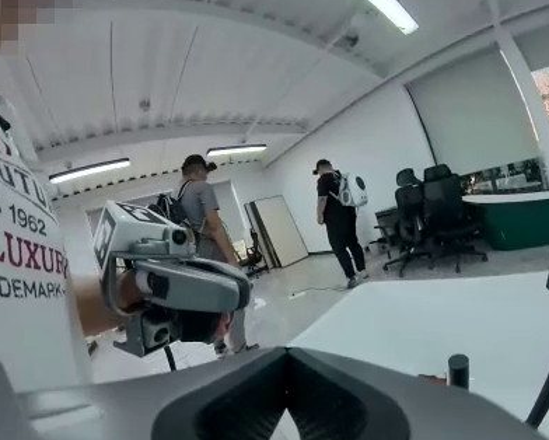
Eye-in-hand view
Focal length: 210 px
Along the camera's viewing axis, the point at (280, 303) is 2.8 meters out.
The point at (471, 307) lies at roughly 0.6 meters from the camera.
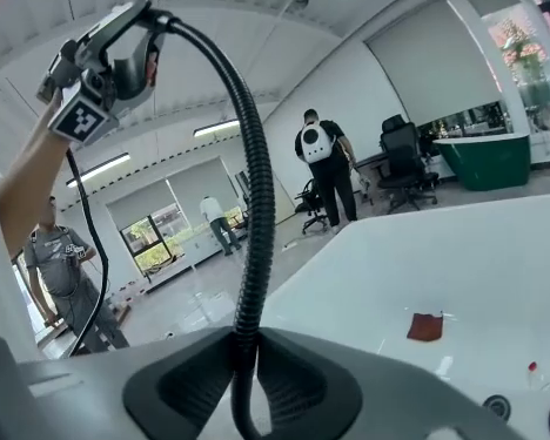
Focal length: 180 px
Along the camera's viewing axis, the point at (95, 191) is 3.1 meters out.
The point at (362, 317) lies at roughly 0.7 meters from the camera.
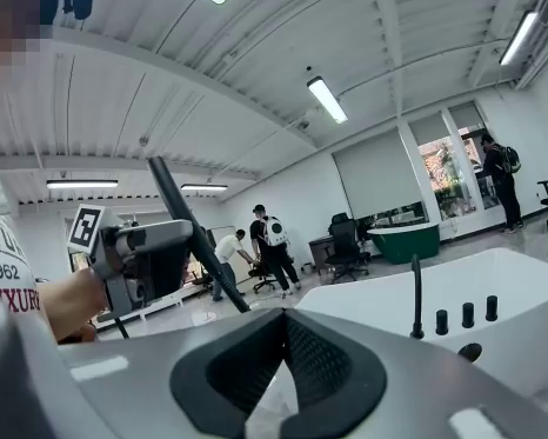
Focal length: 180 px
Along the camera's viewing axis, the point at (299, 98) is 2.3 meters out.
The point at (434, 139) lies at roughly 2.5 meters from the camera.
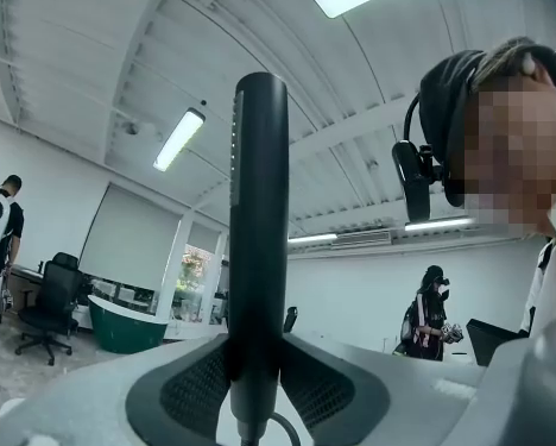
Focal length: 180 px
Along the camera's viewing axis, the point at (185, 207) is 3.5 meters out.
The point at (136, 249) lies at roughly 2.6 meters from the camera.
